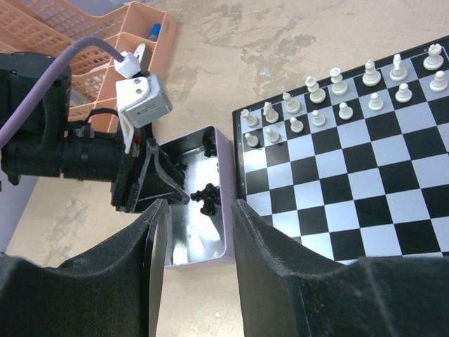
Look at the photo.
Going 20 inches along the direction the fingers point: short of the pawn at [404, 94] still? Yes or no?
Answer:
no
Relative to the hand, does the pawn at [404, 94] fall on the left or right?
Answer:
right
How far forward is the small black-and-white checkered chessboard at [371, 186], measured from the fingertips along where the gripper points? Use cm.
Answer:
11.3 centimetres
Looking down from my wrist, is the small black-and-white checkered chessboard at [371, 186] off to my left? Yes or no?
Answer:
no
